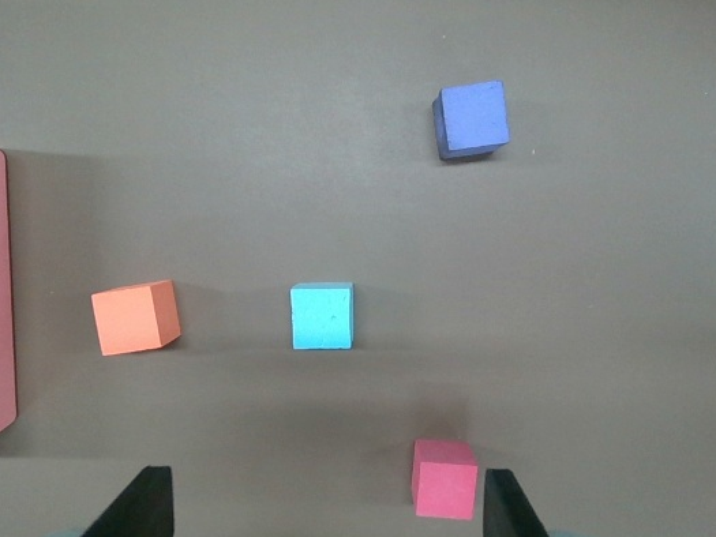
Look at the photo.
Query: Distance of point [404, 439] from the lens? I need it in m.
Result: About 0.590 m from the camera.
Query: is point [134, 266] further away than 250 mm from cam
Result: Yep.
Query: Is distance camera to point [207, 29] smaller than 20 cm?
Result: Nope.
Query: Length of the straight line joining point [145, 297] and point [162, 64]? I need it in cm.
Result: I get 24.4 cm.
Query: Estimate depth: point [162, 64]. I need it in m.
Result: I'd estimate 0.556 m.
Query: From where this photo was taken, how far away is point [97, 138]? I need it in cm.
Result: That's 56.5 cm.
